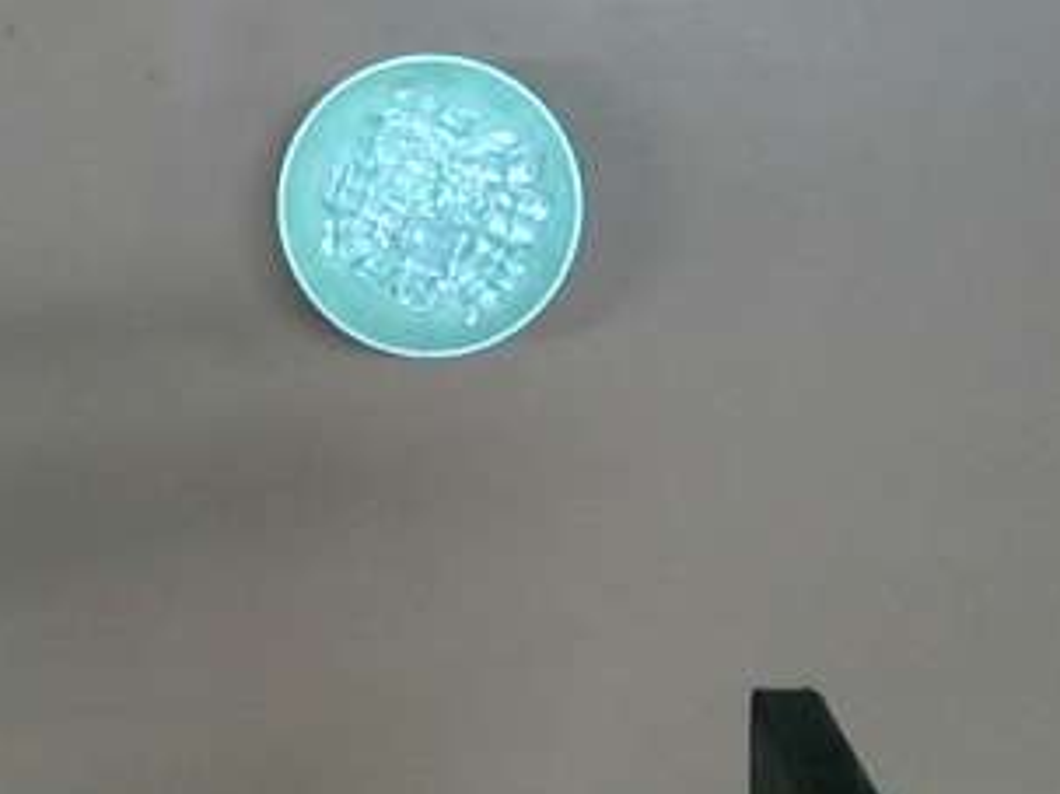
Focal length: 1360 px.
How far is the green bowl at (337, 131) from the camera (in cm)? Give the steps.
Physical span: about 13.6 cm
Opposite edges: (323, 313), (536, 100)
Apparent span = sqrt((536 - 323)^2 + (313 - 100)^2) = 301 px
Depth = focal length * physical span / apparent span = 1360 * 13.6 / 301 = 61.4 cm
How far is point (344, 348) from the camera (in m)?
0.658
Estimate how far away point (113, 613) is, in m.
0.674
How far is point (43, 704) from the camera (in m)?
0.679
